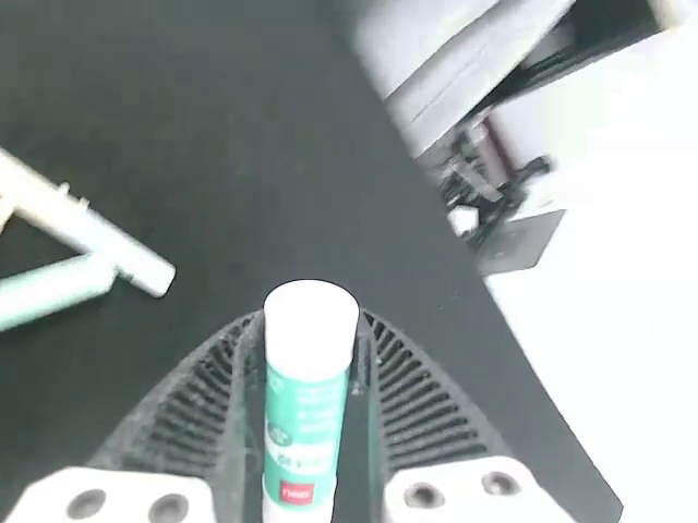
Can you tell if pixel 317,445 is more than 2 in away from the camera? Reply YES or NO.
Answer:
YES.
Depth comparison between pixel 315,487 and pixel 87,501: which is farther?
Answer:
Pixel 315,487.
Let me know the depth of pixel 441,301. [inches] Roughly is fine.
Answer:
About 18 in.
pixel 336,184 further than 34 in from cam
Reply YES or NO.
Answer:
NO.
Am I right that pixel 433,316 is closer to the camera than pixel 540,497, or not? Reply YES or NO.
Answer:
NO.
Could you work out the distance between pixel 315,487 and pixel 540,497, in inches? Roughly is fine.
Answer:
About 3 in.
